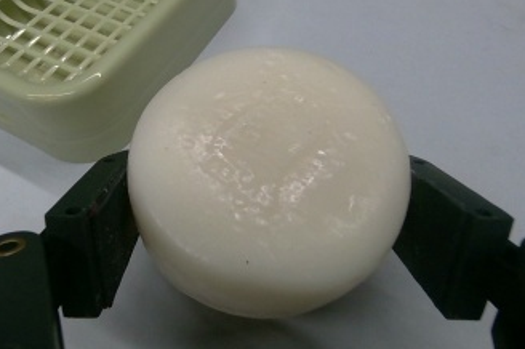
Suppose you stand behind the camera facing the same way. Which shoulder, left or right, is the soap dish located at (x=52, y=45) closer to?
left
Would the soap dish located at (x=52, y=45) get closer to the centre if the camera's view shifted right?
no
